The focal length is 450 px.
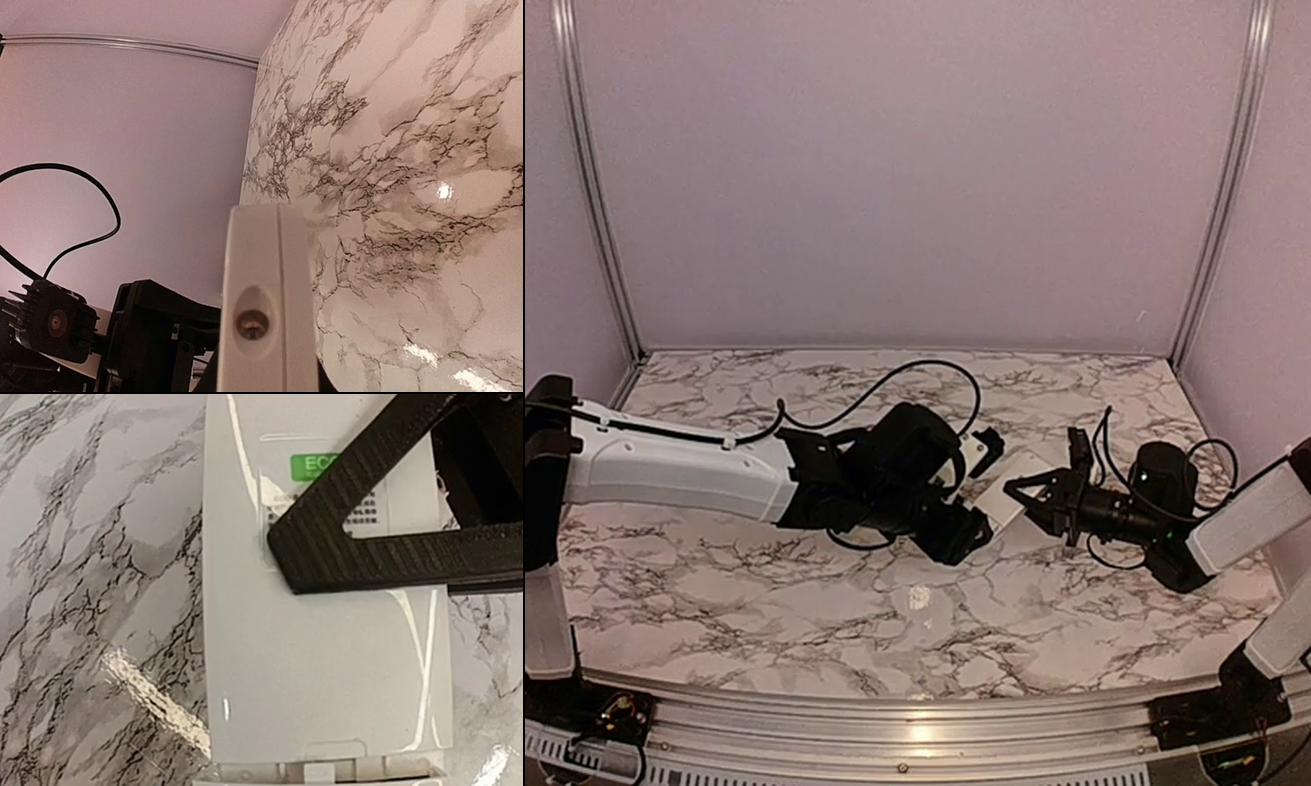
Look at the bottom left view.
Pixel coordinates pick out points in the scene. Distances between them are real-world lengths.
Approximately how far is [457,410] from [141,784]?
0.637 ft

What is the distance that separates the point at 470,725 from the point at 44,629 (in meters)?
0.226

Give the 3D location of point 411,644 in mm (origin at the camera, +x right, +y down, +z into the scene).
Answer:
(32, 12, 92)

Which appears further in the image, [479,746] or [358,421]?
[479,746]

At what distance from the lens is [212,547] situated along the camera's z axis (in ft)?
0.323

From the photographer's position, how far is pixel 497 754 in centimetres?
19.6

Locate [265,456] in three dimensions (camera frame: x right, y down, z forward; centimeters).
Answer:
(0.1, -3.0, 10.0)

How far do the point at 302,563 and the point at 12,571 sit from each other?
212 mm

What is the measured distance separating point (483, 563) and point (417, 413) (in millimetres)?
35

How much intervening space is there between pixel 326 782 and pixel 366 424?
0.263 feet

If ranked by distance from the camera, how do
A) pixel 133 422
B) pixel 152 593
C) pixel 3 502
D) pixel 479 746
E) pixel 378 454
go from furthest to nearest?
pixel 133 422 → pixel 3 502 → pixel 152 593 → pixel 479 746 → pixel 378 454

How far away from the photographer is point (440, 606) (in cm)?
9.3

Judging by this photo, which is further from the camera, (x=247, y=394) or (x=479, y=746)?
(x=479, y=746)

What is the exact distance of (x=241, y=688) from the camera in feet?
0.308

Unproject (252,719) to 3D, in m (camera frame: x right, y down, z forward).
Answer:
(-0.002, 0.027, 0.093)

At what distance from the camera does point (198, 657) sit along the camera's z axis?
21.8 cm

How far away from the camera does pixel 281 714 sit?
9.3cm

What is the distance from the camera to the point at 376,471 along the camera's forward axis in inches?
3.54

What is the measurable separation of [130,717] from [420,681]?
0.510 feet

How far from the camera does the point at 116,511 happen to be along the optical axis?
0.254 m

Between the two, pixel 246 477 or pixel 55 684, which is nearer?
pixel 246 477

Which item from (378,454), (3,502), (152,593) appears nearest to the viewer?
(378,454)

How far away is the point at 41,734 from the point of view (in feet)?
0.660
